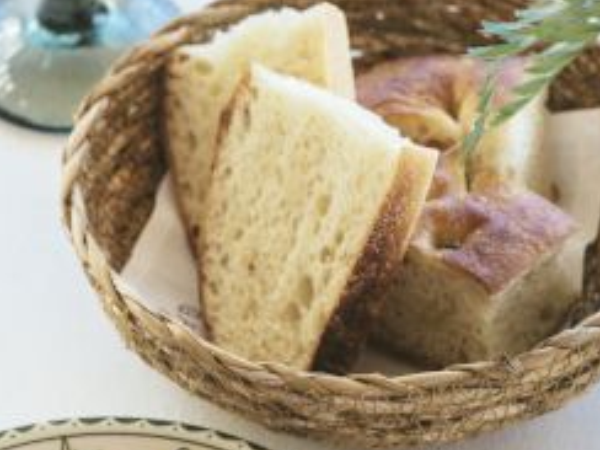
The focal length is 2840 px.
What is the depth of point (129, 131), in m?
0.964
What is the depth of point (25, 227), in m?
1.010
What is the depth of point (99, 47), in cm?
107.8
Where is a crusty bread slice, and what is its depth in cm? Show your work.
Pixel: (301, 217)
Edge pixels: (264, 360), (335, 94)
Apparent span = sqrt((335 - 264)**2 + (360 - 94)**2) = 275 px
True span ~ 8.9 cm
Distance from the camera = focal length * true span / apparent span = 2840 * 8.9 / 275 = 91.9 cm
